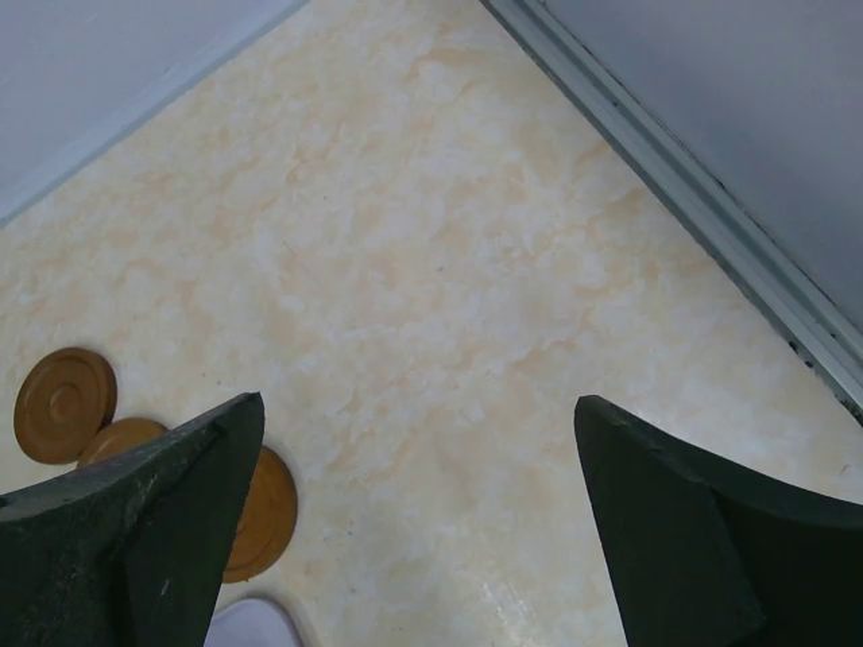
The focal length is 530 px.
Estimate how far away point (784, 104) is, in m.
0.30
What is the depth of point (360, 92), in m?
0.50
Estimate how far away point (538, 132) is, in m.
0.44
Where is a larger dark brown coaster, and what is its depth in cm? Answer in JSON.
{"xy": [68, 396], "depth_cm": 49.3}
